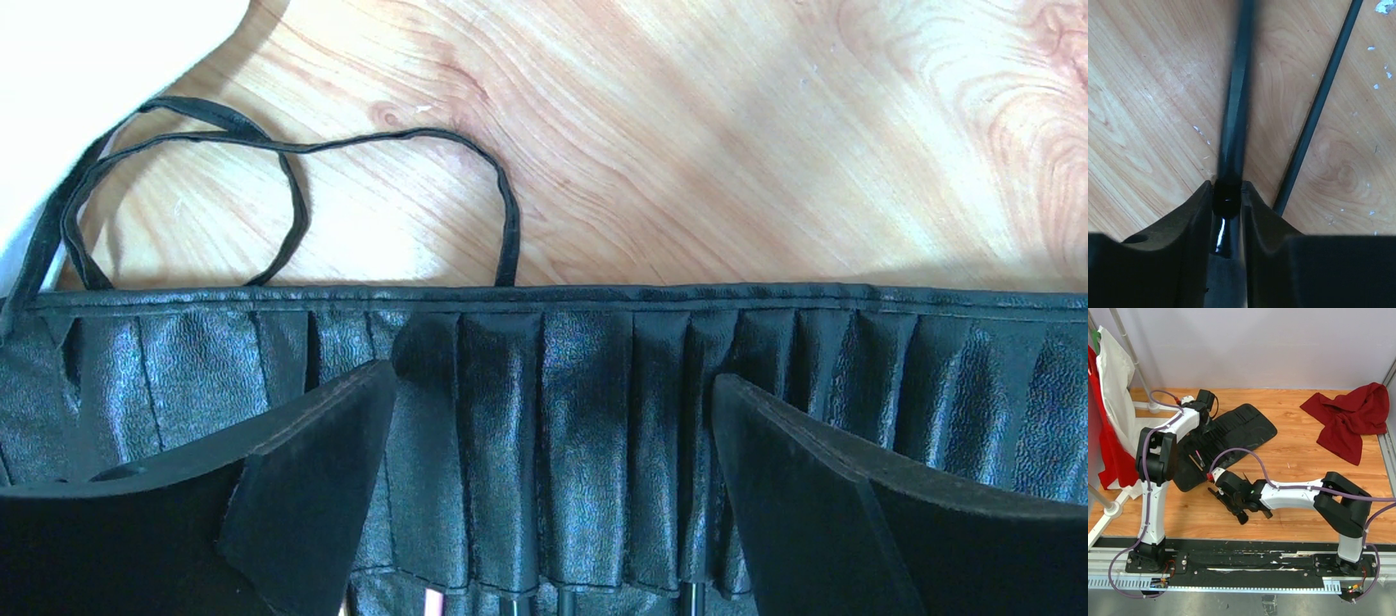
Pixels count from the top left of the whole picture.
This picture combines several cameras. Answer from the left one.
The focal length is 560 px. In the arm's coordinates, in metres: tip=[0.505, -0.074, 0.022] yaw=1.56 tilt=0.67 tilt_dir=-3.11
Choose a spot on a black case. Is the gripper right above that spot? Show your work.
Black case: pixel (579, 424)
Spot straight below the gripper: (550, 382)
Offset right in the image ≈ 0.008 m
Offset up in the image ≈ -0.009 m
Image right, in the arm's axes = (cos(yaw), sin(yaw)) = (cos(1.56), sin(1.56)) = (0.011, 1.000)
Image up, in the arm's axes = (-sin(yaw), cos(yaw)) = (-1.000, 0.011)
Move = offset right × image right + offset up × image up = 0.008 × (0.011, 1.000) + (-0.009) × (-1.000, 0.011) = (0.009, 0.008) m
New position = tip + move = (0.505, -0.074) + (0.009, 0.008) = (0.514, -0.066) m
Length of the move = √(0.009² + 0.008²) = 0.012 m
Lined up (within 0.02 m)? 0.012 < 0.02, so yes
